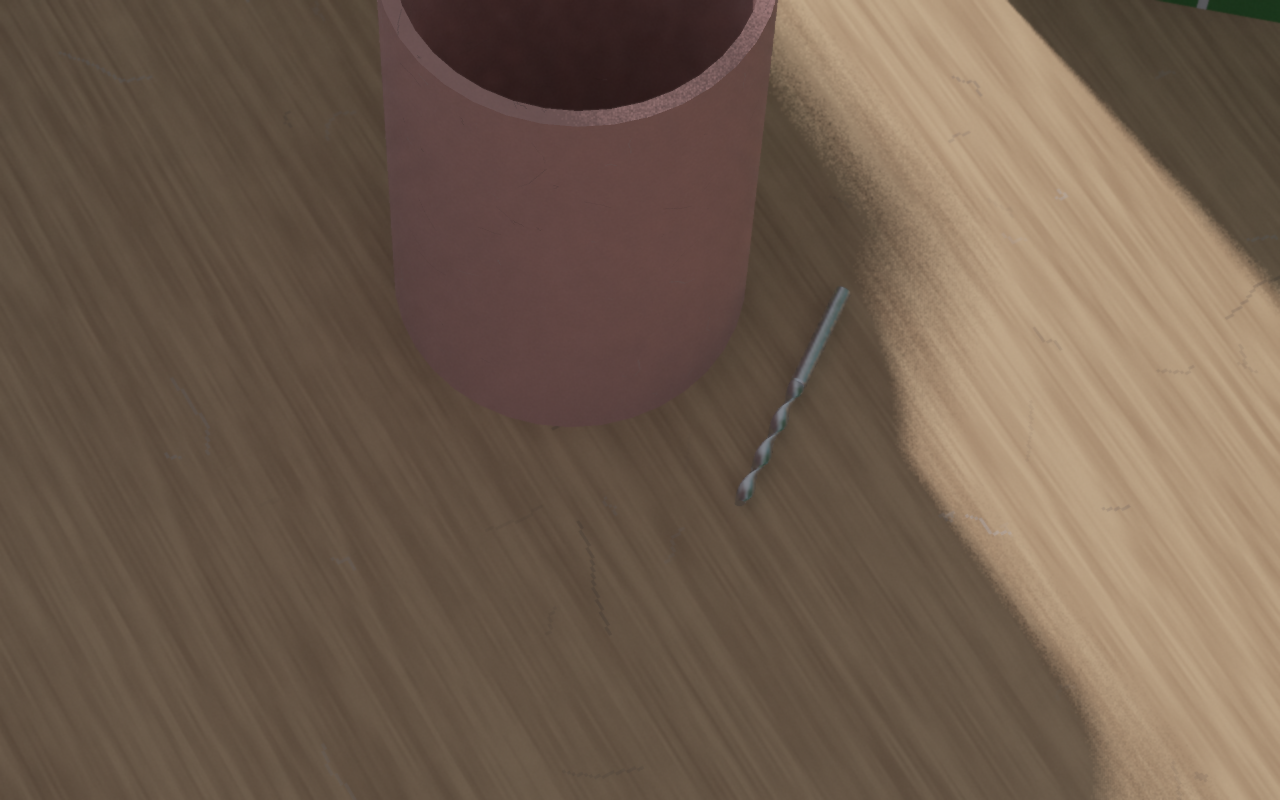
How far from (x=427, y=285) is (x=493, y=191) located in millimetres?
50

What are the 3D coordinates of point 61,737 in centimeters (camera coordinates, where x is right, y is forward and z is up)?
(-10.2, 61.7, -6.0)

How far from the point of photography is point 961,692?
0.627 metres

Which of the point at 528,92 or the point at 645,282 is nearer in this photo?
the point at 645,282

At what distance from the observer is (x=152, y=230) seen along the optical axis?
66.7 centimetres

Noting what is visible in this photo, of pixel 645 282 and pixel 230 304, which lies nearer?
pixel 645 282

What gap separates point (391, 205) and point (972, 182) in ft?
0.393

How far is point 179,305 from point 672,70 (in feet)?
0.339

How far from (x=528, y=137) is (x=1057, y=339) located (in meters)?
0.142

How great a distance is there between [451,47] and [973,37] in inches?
4.60

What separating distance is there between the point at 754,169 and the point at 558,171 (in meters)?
0.054

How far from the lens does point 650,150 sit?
22.44 inches

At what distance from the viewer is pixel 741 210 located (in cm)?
61.7

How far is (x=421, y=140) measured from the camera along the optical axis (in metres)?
0.585

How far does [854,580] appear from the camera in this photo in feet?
2.089

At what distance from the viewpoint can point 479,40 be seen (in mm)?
641

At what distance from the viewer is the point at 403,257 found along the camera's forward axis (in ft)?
2.081

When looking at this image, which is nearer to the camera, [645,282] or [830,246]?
[645,282]

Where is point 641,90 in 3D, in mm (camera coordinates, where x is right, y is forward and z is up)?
(0, 661, 59)

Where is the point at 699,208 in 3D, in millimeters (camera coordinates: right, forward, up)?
(10, 596, 33)

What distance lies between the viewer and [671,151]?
0.573m
